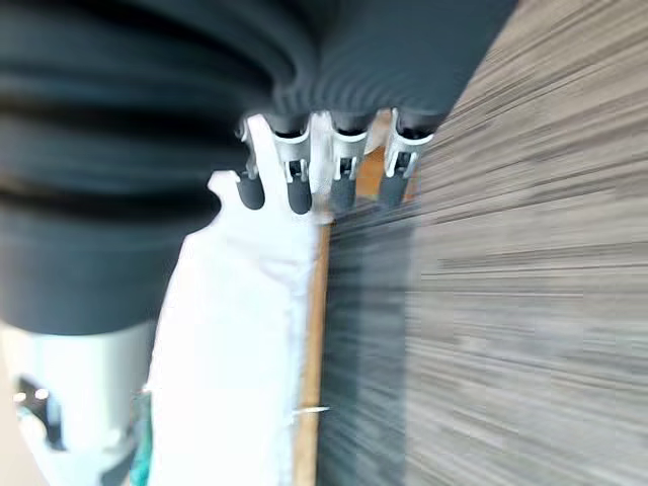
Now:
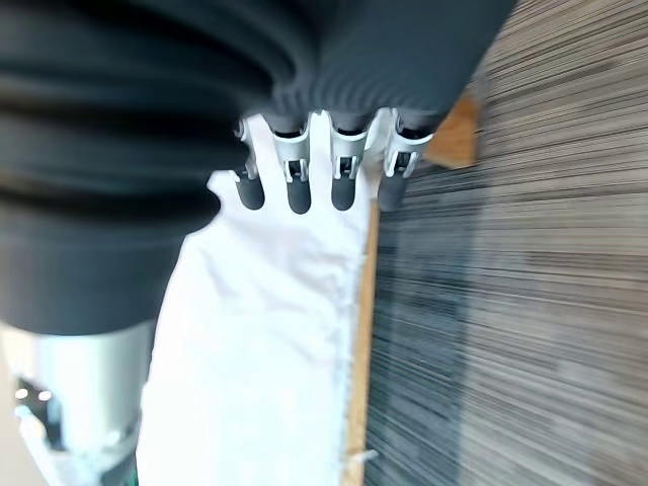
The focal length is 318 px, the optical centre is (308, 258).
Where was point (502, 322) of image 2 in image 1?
[428, 314]
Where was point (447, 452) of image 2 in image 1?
[395, 425]
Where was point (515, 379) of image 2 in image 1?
[438, 357]
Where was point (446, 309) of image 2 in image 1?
[392, 309]
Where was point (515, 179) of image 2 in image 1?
[431, 209]
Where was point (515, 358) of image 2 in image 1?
[437, 341]
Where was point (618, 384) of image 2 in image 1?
[499, 351]
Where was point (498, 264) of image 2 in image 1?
[424, 271]
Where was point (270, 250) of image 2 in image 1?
[244, 253]
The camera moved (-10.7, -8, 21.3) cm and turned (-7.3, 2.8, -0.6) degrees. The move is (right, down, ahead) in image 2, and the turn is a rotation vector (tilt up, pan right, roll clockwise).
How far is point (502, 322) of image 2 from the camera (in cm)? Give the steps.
Match in image 1: (428, 314)
Lens distortion: small
Without the rotation = (428, 314) rotated by (7.3, -2.8, 0.6) degrees = (409, 273)
Parallax in x = 409 - 502 = -93 px
Pixels from centre = 409 - 308 = 101 px
Depth = (focal length · move right - pixels from centre · move ahead) / parallax = (318 · (-10.7) - 101 · 21.3) / (-93) = (-3402.6 - 2151.3) / (-93) = -5553.9 / (-93) = 59.7 cm
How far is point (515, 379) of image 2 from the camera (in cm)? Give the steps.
Match in image 1: (438, 357)
Lens distortion: small
Without the rotation = (438, 357) rotated by (7.3, -2.8, 0.6) degrees = (416, 314)
Parallax in x = 416 - 515 = -99 px
Pixels from centre = 416 - 308 = 108 px
Depth = (focal length · move right - pixels from centre · move ahead) / parallax = (318 · (-10.7) - 108 · 21.3) / (-99) = (-3402.6 - 2300.4) / (-99) = -5703 / (-99) = 57.6 cm
